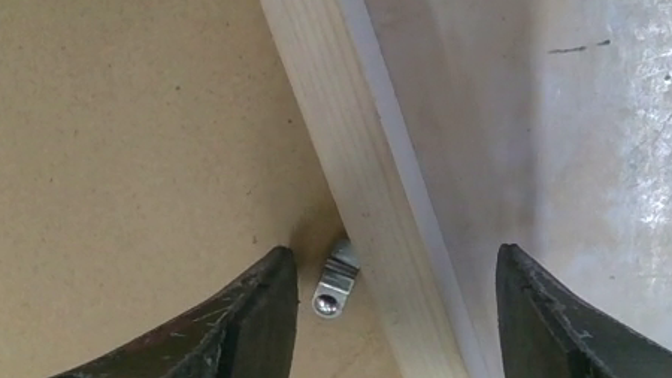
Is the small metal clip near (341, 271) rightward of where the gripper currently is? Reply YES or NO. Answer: NO
